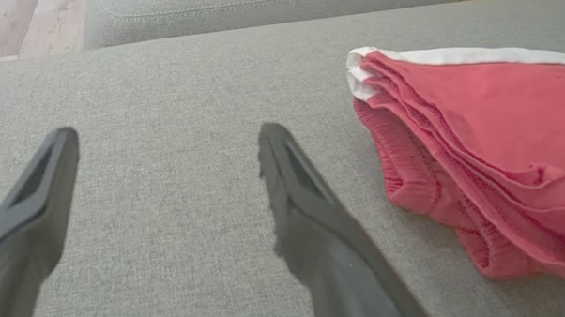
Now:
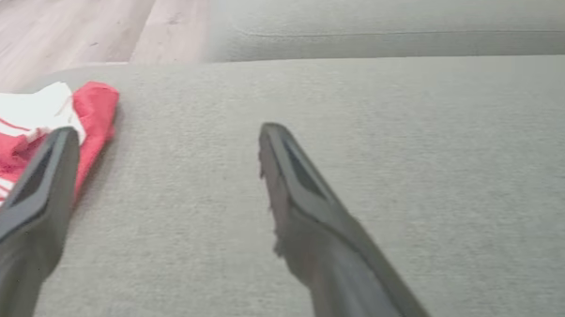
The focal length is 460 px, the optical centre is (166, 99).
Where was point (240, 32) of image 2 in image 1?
[111, 15]
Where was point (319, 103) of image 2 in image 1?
[174, 84]
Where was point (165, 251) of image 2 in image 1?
out of view
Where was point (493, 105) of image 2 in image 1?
[338, 66]
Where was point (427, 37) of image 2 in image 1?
[291, 3]
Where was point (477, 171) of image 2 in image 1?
[318, 136]
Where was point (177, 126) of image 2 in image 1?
[25, 128]
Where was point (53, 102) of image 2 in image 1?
out of view
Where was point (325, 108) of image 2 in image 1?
[178, 89]
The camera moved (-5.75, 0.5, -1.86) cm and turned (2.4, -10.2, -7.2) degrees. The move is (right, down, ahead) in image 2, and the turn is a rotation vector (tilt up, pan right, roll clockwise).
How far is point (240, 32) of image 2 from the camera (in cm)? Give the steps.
Match in image 1: (111, 15)
Lens distortion: small
Without the rotation = (111, 15) rotated by (-2.4, 10.2, 7.2) degrees = (203, 34)
Disparity in x = 203 - 240 = -37 px
Pixels from centre = 203 - 166 = 37 px
Depth = (focal length · move right - pixels from centre · move ahead) / disparity = (460 · (-5.75) - 37 · (-1.86)) / (-37) = (-2645 - (-68.82)) / (-37) = -2576.18 / (-37) = 69.6 cm
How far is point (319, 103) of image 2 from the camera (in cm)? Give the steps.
Match in image 1: (174, 84)
Lens distortion: small
Without the rotation = (174, 84) rotated by (-2.4, 10.2, 7.2) degrees = (257, 110)
Disparity in x = 257 - 319 = -62 px
Pixels from centre = 257 - 166 = 91 px
Depth = (focal length · move right - pixels from centre · move ahead) / disparity = (460 · (-5.75) - 91 · (-1.86)) / (-62) = (-2645 - (-169.26)) / (-62) = -2475.74 / (-62) = 39.9 cm
